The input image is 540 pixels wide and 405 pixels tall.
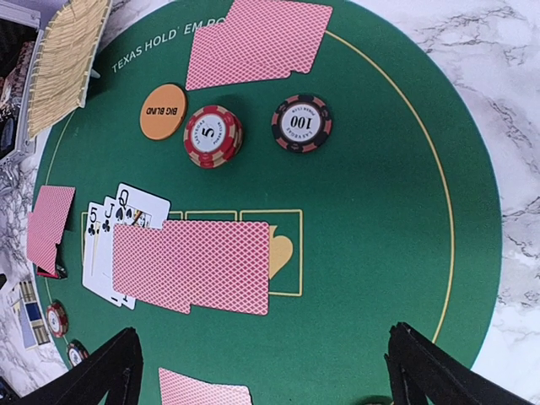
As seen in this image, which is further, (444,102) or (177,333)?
(177,333)

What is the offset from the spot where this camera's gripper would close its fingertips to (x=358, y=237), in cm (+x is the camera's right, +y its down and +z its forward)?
(5.7, -2.9, 7.7)

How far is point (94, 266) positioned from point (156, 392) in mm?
136

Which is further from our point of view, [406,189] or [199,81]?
[199,81]

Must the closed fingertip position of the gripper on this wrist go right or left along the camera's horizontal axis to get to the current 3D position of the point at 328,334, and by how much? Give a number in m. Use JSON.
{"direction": "right", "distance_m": 0.041}

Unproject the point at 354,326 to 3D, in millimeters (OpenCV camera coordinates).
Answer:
(58, 80, 166)

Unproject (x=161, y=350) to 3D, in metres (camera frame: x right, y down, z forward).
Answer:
(-0.086, 0.128, 0.215)

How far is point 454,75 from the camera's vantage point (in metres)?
0.154

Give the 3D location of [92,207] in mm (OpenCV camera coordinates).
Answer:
(-168, 7, 254)

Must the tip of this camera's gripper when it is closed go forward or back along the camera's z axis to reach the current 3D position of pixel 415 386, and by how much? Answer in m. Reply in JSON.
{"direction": "back", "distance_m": 0.018}

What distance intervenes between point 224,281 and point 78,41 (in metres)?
0.355

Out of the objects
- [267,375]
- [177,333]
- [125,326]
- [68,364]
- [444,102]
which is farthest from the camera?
[68,364]

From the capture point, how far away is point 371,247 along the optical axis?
0.167 meters

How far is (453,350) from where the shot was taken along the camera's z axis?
141mm

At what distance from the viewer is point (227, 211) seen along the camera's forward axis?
201 mm

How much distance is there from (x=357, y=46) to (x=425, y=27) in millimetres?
57

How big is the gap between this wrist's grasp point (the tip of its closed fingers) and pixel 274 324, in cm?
9.6

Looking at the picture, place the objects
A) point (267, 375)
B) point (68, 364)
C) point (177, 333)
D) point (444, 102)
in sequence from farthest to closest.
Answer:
1. point (68, 364)
2. point (177, 333)
3. point (267, 375)
4. point (444, 102)

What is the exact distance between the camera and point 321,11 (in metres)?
0.187

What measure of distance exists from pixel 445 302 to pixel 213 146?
18.1cm

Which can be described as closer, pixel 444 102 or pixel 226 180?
pixel 444 102

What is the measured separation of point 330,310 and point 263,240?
6.3 centimetres

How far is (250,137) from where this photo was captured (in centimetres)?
19.9

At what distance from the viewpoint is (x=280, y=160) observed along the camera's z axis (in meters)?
0.191

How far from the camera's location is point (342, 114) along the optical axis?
7.02 inches

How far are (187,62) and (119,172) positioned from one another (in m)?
0.116

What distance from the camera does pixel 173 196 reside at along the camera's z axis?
21.8 centimetres
